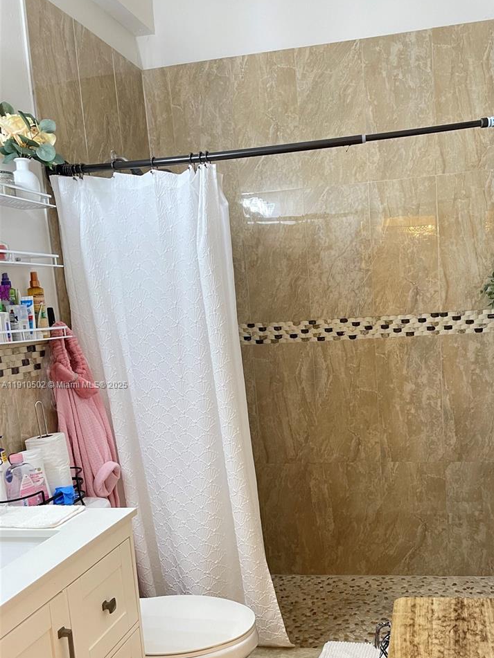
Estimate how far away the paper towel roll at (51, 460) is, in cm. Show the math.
Endpoints: (42, 435), (66, 486)
True size ~ 18.2 cm
Size in the image = sqrt((66 - 42)**2 + (486 - 435)**2) = 56 px
Focal length ~ 620 px
Distance from the camera = focal length * true size / size in the image = 620 * 18.2 / 56 = 201.5 cm
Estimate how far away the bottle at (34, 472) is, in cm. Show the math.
Endpoints: (33, 450), (35, 494)
True size ~ 13.1 cm
Size in the image = sqrt((35 - 33)**2 + (494 - 450)**2) = 44 px
Distance from the camera = focal length * true size / size in the image = 620 * 13.1 / 44 = 184.6 cm
